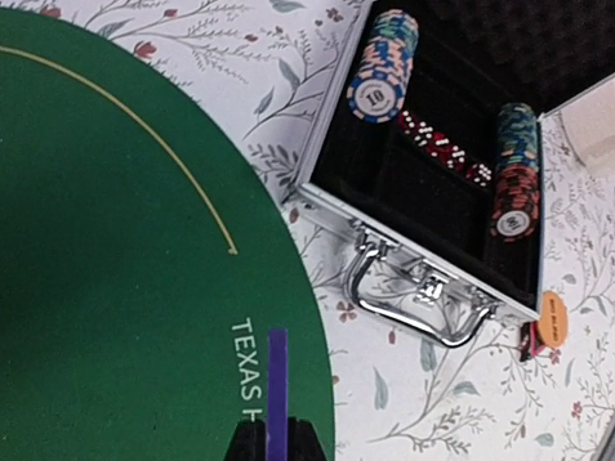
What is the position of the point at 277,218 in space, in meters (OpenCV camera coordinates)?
(-0.017, -0.007, 0.255)

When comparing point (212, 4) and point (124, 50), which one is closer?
point (124, 50)

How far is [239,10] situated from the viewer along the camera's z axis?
30.0 centimetres

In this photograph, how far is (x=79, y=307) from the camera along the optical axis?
0.191 meters

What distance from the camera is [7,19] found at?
8.48 inches

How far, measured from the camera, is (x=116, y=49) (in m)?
0.244

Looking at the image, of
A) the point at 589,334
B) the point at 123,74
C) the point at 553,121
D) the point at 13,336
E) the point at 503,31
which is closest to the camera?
the point at 13,336

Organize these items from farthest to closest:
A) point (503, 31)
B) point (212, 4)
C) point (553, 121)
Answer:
point (553, 121) > point (503, 31) > point (212, 4)

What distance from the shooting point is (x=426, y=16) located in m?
0.332

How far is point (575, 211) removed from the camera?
1.369ft

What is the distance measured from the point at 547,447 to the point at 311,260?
0.259m

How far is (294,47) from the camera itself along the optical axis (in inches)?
12.23

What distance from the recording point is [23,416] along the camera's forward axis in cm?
16.2

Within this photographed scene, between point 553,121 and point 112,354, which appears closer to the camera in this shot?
point 112,354

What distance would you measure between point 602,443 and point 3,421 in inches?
18.98

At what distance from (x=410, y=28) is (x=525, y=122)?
12.9 centimetres

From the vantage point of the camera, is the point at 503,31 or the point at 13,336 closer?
the point at 13,336

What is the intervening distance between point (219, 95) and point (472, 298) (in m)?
0.211

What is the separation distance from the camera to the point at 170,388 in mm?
199

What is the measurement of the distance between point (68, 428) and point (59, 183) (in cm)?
12.5

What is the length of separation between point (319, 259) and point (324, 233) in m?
0.017

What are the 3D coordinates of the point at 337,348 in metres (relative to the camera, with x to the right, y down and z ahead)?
(0.018, 0.068, 0.247)

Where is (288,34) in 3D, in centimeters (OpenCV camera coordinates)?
(-1.3, -15.0, 31.3)
